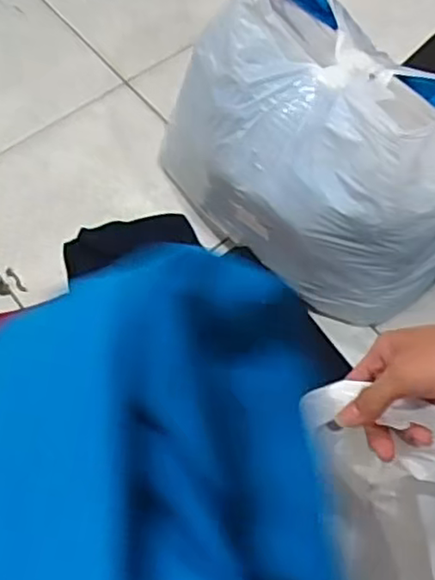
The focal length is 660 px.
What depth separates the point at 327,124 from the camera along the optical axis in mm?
767

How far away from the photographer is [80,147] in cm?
113.9

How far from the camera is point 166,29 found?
126.4 centimetres

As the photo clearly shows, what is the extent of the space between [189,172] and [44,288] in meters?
0.287

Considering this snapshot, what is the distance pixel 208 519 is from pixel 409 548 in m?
0.538

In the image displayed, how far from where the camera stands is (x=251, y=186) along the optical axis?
85.1cm

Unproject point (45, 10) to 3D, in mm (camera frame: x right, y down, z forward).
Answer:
(-337, -547, 1253)

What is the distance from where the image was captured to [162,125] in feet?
3.781

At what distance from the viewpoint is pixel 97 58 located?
1221 millimetres

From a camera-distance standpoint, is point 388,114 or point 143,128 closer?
point 388,114

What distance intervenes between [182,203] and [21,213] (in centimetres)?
26.0

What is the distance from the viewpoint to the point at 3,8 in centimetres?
125.6

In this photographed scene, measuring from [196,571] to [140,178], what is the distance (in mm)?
1001

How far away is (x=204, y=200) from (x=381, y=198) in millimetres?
341

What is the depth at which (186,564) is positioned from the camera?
162 mm

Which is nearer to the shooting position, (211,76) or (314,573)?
(314,573)

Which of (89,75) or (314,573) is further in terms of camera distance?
(89,75)

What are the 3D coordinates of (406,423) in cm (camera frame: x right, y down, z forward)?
(14.1, 9.8, 49.8)

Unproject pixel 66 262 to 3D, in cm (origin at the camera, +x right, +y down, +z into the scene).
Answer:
(-23.4, -4.5, 103.8)

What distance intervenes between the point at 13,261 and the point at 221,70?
18.23 inches

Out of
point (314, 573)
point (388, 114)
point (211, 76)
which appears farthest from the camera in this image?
point (211, 76)

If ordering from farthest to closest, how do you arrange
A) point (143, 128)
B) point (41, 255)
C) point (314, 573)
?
point (143, 128) > point (41, 255) > point (314, 573)

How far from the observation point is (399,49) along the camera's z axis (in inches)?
50.91
